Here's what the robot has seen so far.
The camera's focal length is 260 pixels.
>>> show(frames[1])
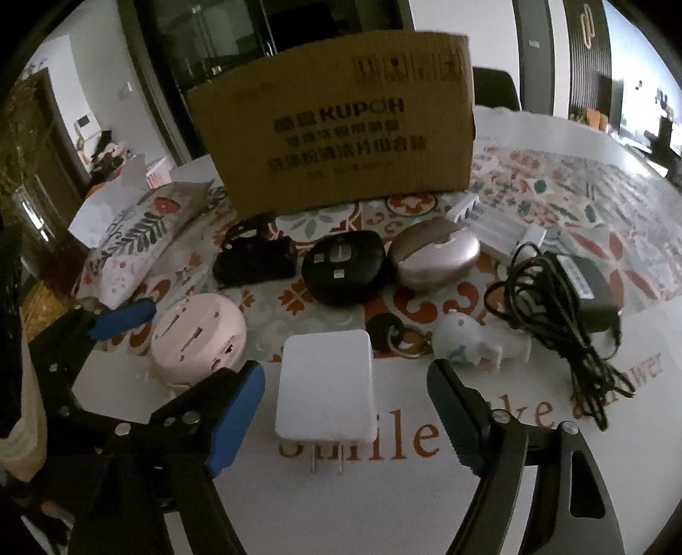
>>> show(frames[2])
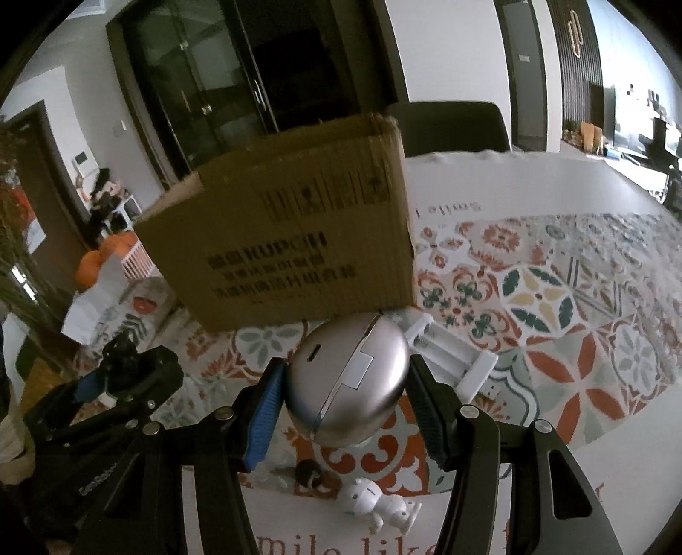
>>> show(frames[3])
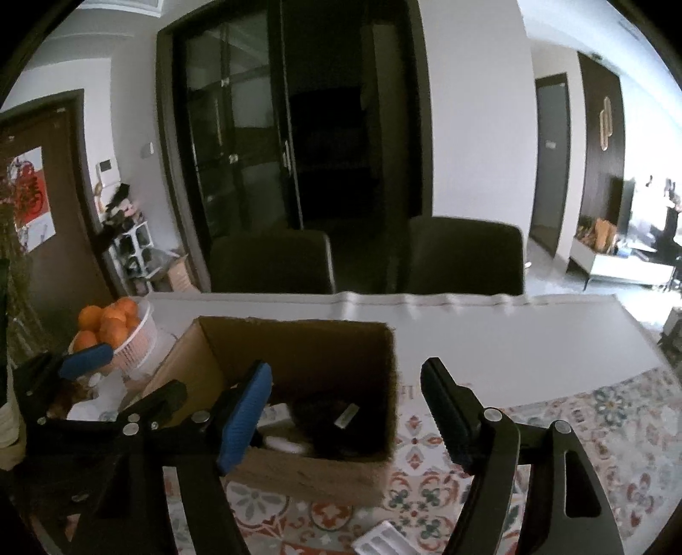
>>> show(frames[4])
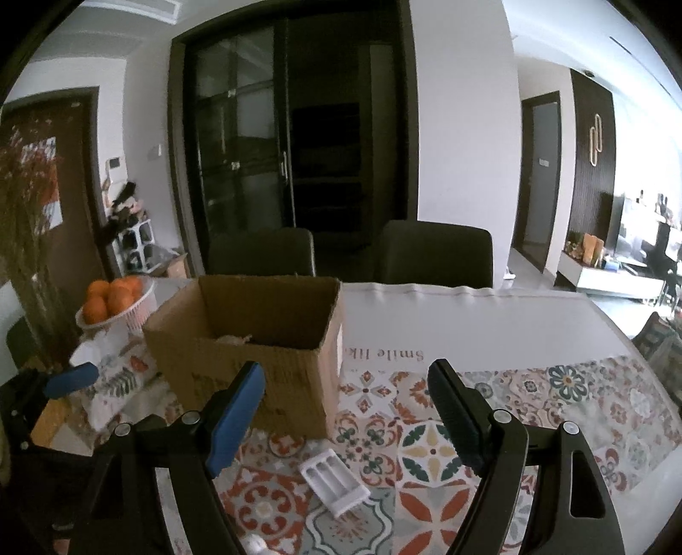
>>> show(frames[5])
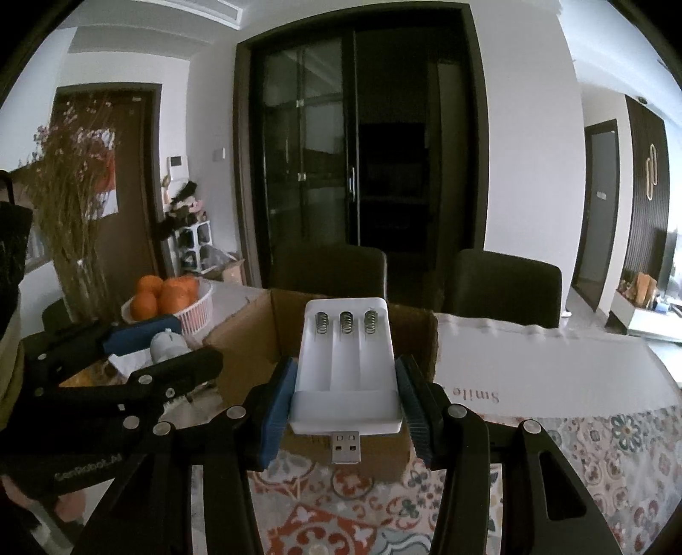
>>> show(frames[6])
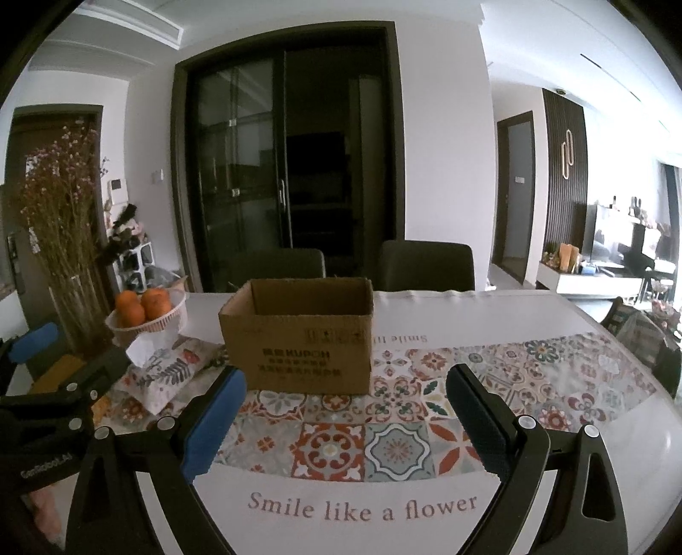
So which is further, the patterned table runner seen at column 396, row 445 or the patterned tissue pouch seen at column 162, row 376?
patterned tissue pouch
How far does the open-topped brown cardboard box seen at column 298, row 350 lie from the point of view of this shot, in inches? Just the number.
14.6
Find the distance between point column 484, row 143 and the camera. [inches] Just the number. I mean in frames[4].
42.5
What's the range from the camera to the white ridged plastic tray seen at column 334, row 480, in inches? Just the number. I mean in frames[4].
9.2
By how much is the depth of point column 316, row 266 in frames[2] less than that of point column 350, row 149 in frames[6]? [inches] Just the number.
52.9
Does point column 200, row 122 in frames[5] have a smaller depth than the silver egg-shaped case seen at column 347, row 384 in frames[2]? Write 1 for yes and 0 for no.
0
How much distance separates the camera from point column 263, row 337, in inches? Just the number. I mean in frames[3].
11.0
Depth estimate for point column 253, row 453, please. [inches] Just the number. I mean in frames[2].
2.6
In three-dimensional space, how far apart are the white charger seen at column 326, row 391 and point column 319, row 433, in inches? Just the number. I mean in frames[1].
0.8
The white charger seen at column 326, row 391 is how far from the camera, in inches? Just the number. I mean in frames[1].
4.3
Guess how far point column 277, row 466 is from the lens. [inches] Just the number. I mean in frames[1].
4.3
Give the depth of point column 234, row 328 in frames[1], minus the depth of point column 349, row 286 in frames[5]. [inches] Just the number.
-22.5
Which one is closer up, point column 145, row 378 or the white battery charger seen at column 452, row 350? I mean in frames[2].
point column 145, row 378
